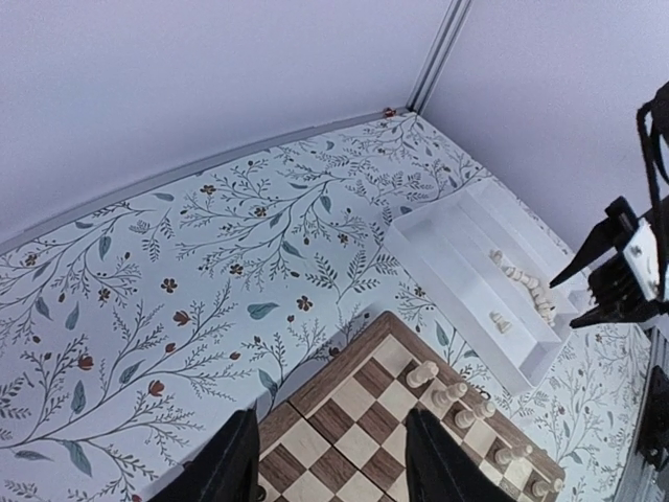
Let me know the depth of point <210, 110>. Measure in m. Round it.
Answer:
0.43 metres.
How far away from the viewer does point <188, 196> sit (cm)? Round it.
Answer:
42 centimetres.
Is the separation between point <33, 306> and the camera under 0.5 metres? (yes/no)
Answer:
Yes.
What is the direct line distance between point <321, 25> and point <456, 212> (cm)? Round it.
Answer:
35 centimetres.
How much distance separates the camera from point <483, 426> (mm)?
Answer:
300 millimetres.
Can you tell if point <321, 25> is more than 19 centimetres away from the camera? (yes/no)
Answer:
Yes.
